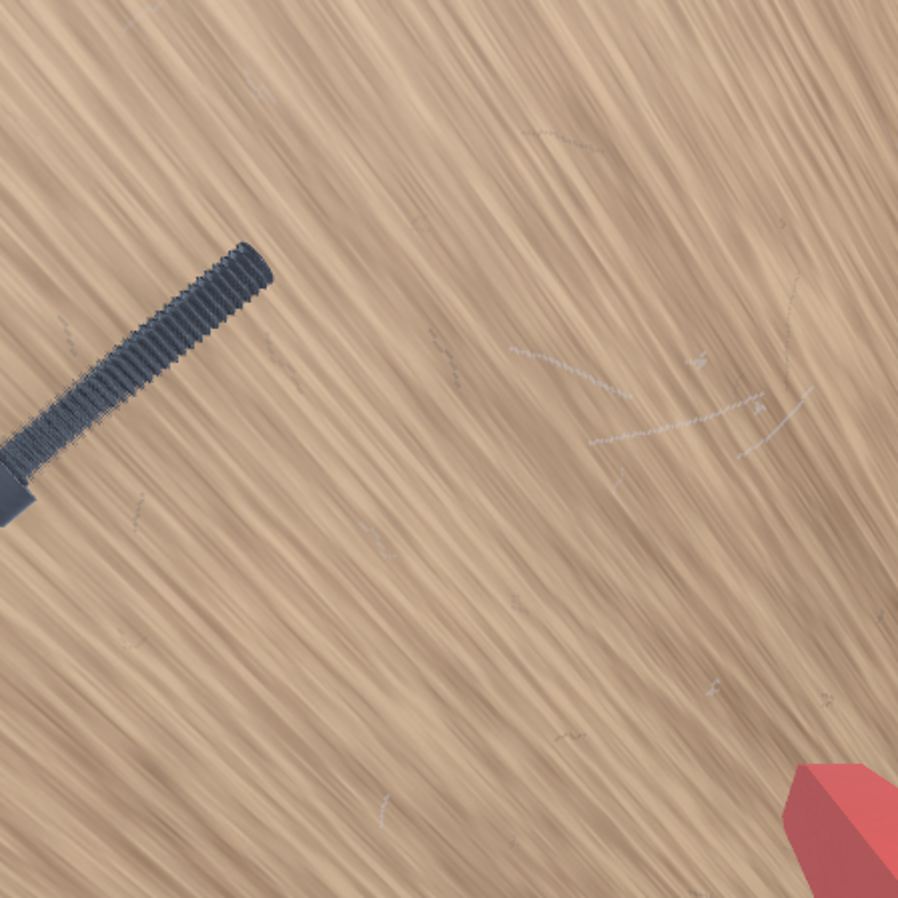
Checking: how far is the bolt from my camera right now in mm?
156 mm.
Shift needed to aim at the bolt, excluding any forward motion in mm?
31 mm left / 24 mm up.
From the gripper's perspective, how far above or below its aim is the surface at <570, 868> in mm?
81 mm down.
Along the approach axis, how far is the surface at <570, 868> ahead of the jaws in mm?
59 mm.
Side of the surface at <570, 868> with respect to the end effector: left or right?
Right.
